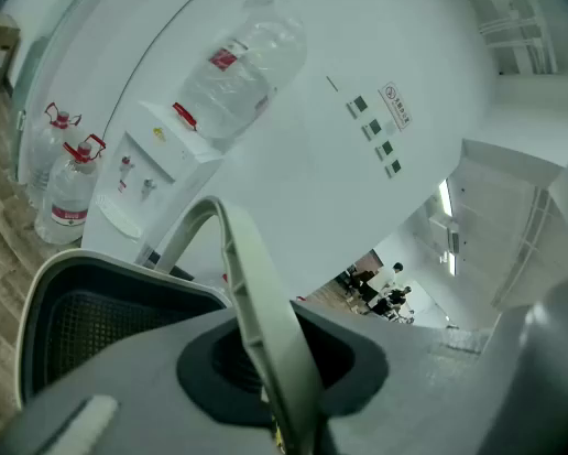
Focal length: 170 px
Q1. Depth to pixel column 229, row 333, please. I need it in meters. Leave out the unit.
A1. 0.072

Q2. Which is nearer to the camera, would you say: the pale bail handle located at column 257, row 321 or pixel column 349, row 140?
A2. pale bail handle located at column 257, row 321

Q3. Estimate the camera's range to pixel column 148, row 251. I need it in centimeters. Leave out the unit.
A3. 65.1

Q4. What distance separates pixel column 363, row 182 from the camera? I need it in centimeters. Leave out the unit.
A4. 78.8

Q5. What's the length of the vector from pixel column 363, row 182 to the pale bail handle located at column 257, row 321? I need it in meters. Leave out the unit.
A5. 0.872

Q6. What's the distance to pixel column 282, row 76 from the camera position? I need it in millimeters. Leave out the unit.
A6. 390

